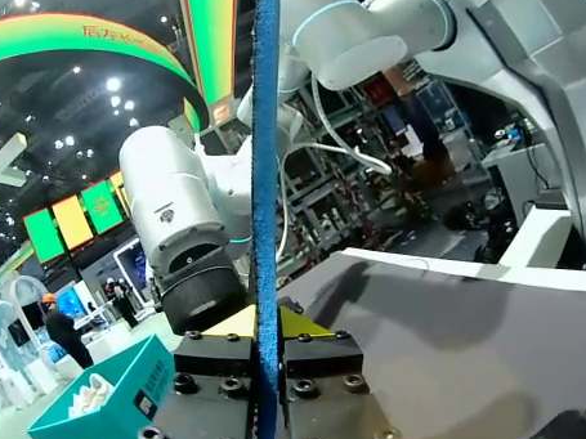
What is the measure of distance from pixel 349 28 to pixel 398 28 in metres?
0.095

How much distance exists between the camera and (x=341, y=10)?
0.271 m

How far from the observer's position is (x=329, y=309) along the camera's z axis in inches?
23.74

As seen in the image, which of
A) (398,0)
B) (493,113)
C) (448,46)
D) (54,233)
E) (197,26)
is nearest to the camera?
(398,0)

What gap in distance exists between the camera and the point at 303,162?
2.453 metres

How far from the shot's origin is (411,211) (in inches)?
116.47

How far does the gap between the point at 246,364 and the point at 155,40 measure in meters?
5.526

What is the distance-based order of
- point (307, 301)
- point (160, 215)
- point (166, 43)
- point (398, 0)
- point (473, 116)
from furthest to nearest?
point (166, 43) > point (473, 116) > point (307, 301) > point (398, 0) > point (160, 215)

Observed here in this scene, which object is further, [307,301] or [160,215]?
[307,301]

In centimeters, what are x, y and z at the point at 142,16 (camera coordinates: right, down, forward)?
(-247.1, -337.1, 305.9)

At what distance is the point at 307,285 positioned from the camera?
84.7cm

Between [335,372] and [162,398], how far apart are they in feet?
1.878

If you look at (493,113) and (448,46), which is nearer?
(448,46)

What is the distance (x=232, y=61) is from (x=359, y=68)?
224.07 inches

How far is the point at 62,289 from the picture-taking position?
4493 millimetres

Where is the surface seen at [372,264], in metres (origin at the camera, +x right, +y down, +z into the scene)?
(0.215, 0.122, 0.708)

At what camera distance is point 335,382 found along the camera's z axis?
0.070 meters

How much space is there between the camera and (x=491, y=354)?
0.223m

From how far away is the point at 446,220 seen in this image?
7.531 feet

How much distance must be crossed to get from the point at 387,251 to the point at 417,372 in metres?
2.473

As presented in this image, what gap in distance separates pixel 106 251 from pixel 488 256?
7.148 meters

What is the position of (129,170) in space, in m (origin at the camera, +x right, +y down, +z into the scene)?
(-0.192, -0.056, 0.276)

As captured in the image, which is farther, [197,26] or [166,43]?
[166,43]
